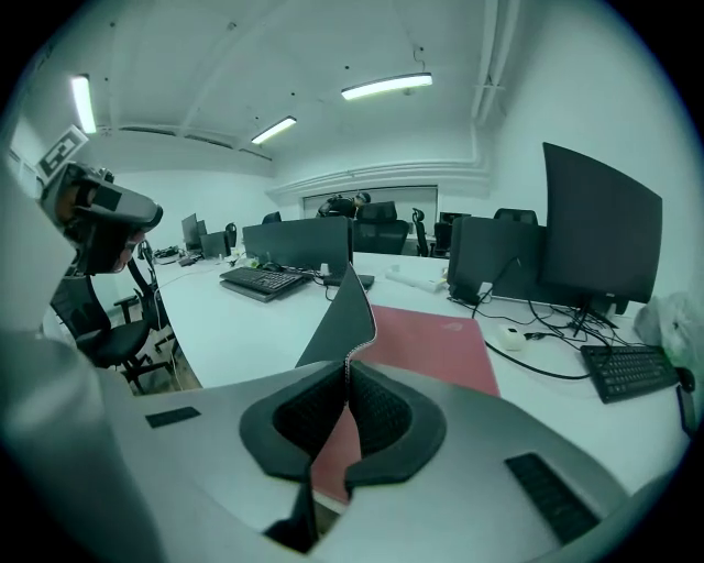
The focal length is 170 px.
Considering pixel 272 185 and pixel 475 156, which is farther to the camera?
pixel 272 185

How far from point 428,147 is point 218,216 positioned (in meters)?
4.70

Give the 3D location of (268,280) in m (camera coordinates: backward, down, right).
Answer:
(-0.559, 0.008, -0.287)

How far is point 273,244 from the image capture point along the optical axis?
0.87 metres

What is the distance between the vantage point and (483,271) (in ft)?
1.44

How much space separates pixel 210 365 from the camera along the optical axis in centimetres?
23.8

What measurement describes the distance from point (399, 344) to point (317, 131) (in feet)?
15.65

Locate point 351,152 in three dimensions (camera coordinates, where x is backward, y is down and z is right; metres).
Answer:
(-3.186, -2.803, 0.039)

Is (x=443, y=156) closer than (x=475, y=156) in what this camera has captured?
No

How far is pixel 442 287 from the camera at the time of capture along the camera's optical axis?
55.3 cm

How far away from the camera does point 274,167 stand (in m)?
4.30

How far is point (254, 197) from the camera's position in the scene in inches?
155.77

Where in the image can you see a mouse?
(507, 337)

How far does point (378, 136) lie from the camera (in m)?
2.81

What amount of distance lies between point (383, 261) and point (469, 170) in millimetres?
2950

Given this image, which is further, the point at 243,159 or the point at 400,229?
the point at 243,159

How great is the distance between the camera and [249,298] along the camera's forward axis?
52.3cm

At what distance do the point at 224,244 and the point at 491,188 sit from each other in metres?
4.05
